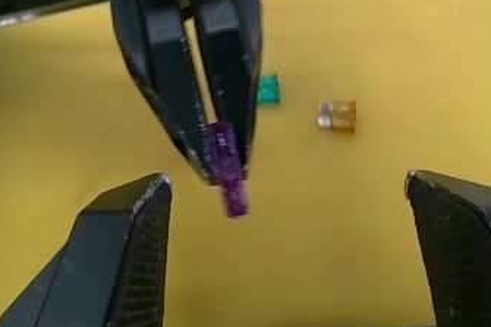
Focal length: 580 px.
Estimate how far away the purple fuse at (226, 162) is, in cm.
12.1
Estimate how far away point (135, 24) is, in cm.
13.8
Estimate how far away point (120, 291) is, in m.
0.067
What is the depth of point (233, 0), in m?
0.140
